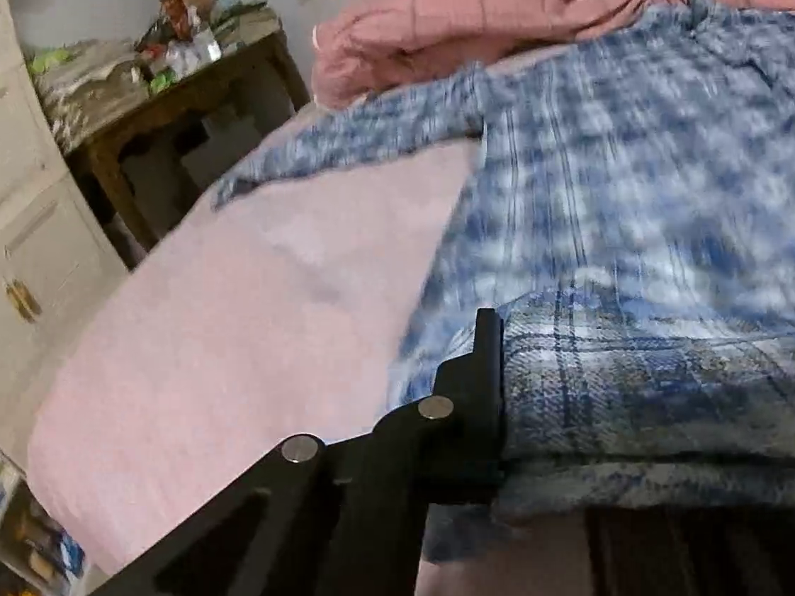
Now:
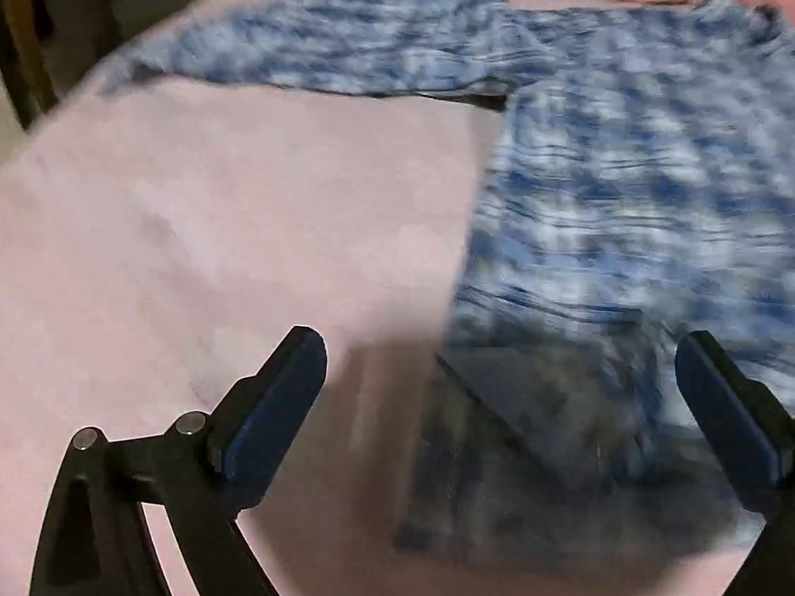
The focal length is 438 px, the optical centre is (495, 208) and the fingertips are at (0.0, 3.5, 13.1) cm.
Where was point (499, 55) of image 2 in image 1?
[480, 105]
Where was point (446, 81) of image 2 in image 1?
[445, 130]
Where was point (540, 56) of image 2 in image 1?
[505, 96]
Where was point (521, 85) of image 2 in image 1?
[488, 116]
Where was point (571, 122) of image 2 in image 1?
[525, 126]
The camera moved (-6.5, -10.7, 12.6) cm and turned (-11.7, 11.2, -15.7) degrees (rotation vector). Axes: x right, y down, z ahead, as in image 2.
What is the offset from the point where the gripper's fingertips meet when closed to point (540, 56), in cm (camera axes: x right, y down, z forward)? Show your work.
In image 1: (505, 96)
Lens distortion: small
With the camera's turn undone = (505, 96) rotated by (11.7, -11.2, 15.7) degrees = (463, -11)
Disparity in x = 463 - 540 = -77 px
Pixels from centre = 463 - 495 = -32 px
Depth = (focal length * move right - pixels from centre * move ahead) / disparity = (438 * (-6.5) - (-32) * 12.6) / (-77) = (-2847 - (-403.2)) / (-77) = -2443.8 / (-77) = 31.7 cm
Right of the camera ~ 3.5 cm
Down from the camera ~ -11.6 cm
Offset = (right, down, depth) - fingertips = (3.5, -11.6, 31.7) - (0.0, 3.5, 13.1) = (3.5, -15.1, 18.6) cm
Between the fingers? no
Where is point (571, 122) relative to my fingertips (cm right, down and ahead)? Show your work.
In image 1: (525, 126)
Lens distortion: small
With the camera's turn undone = (525, 126) rotated by (11.7, -11.2, 15.7) degrees = (474, 29)
Disparity in x = 474 - 571 = -97 px
Pixels from centre = 474 - 495 = -21 px
Depth = (focal length * move right - pixels from centre * move ahead) / disparity = (438 * (-6.5) - (-21) * 12.6) / (-97) = (-2847 - (-264.6)) / (-97) = -2582.4 / (-97) = 26.6 cm
Right of the camera ~ 4.8 cm
Down from the camera ~ -5.3 cm
Offset = (right, down, depth) - fingertips = (4.8, -5.3, 26.6) - (0.0, 3.5, 13.1) = (4.8, -8.8, 13.5) cm
Between the fingers? no
